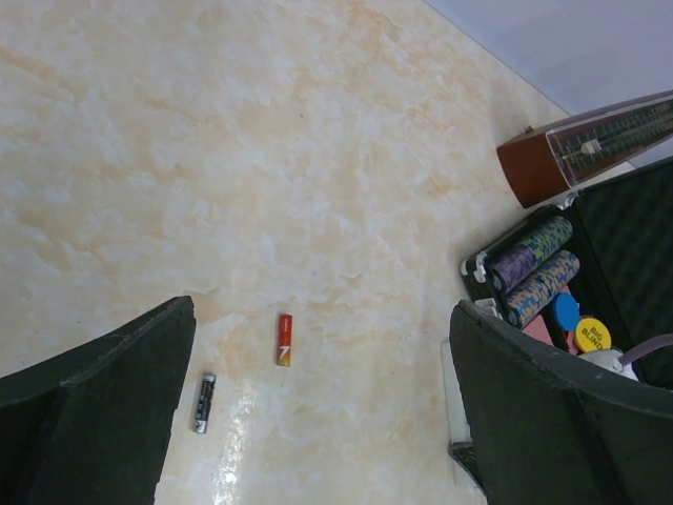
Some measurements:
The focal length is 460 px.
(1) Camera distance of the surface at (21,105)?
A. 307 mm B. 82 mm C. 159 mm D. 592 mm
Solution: A
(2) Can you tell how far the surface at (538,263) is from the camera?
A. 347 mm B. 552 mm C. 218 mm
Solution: B
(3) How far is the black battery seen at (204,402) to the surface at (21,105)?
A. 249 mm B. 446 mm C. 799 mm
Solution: A
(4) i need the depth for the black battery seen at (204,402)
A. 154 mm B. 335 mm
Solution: B
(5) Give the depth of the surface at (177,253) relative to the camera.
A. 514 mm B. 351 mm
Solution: B
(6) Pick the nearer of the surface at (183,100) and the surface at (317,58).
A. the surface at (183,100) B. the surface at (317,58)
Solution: A
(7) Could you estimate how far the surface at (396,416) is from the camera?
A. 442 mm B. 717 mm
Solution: A
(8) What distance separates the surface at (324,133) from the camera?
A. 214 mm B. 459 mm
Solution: B
